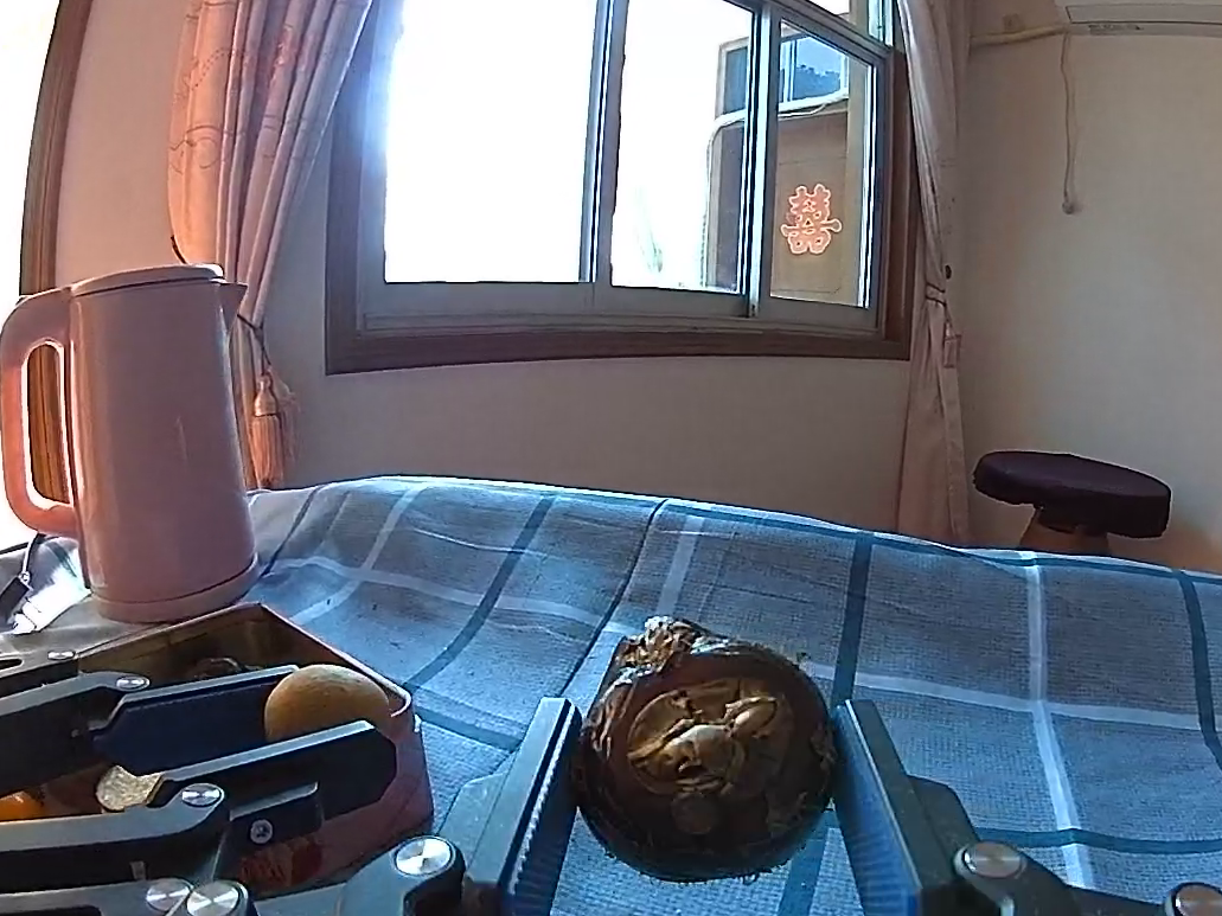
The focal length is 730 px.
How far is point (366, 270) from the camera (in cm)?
113.2
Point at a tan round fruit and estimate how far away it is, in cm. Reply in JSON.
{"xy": [313, 699], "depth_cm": 13.9}
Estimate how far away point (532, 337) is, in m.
1.38
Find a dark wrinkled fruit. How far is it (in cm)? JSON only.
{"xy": [708, 753], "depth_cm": 10.1}
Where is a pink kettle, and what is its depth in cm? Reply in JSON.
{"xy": [155, 518], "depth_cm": 37.8}
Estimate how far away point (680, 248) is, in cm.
173.8
